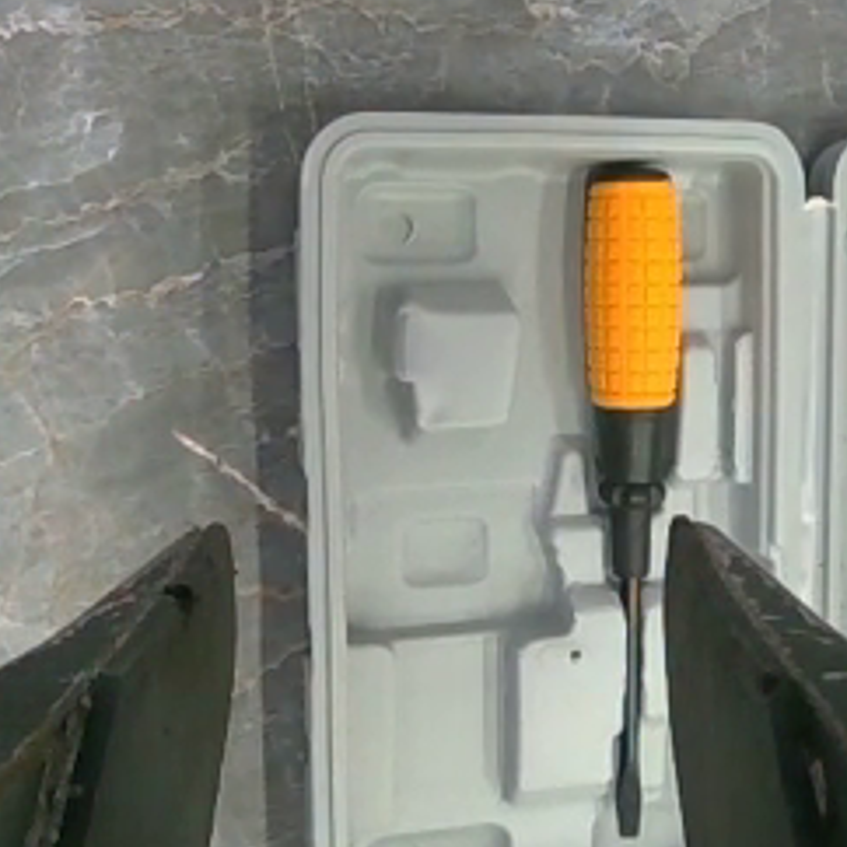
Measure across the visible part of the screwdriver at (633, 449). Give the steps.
Physical size: about 16.2 cm
Edge pixels: (633, 166), (633, 834)
Size in pixels = 834 - 166 = 668 px
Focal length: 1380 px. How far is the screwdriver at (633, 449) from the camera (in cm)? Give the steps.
Depth = focal length * physical size / size in pixels = 1380 * 16.2 / 668 = 33.5 cm
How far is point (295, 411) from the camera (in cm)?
31.9
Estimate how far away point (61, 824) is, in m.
0.084
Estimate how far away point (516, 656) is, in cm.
32.5
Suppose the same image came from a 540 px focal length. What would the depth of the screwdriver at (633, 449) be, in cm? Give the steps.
Depth = focal length * physical size / size in pixels = 540 * 16.2 / 668 = 13.1 cm
